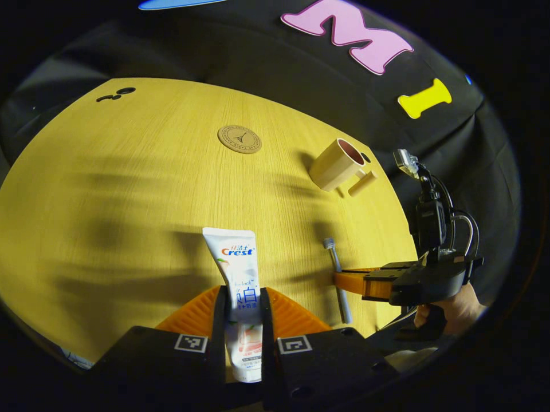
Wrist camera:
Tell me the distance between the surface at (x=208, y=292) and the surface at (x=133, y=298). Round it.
11 centimeters.
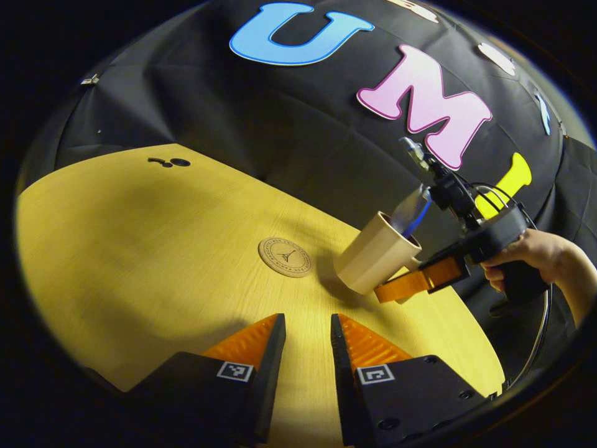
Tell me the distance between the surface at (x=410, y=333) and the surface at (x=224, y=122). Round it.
66 centimeters.
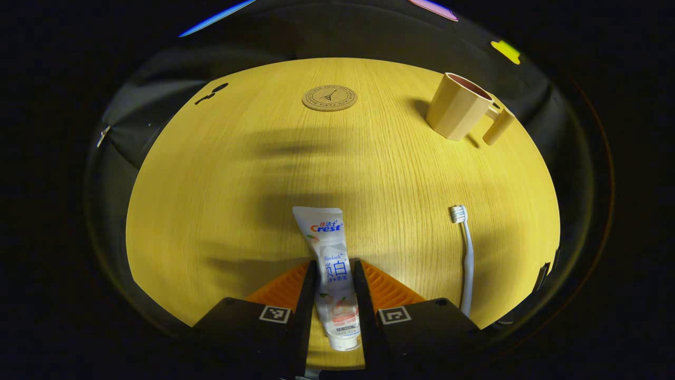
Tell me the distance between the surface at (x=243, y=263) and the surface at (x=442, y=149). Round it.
30 centimeters.
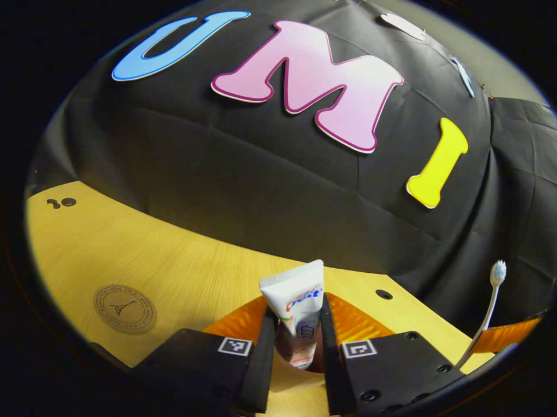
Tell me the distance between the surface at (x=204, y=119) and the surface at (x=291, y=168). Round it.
20 centimeters.
